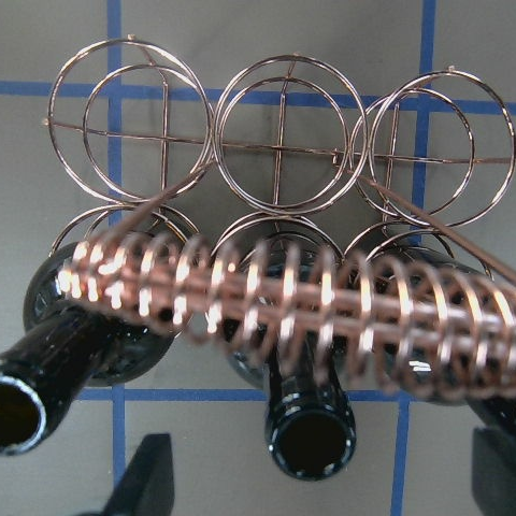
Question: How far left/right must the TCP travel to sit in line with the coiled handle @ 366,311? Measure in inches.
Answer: 0.6 inches right

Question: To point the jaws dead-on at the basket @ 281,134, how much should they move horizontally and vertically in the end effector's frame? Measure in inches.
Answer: 0.5 inches left, then 5.2 inches up

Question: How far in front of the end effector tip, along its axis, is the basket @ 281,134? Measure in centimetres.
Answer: ~23.0 centimetres

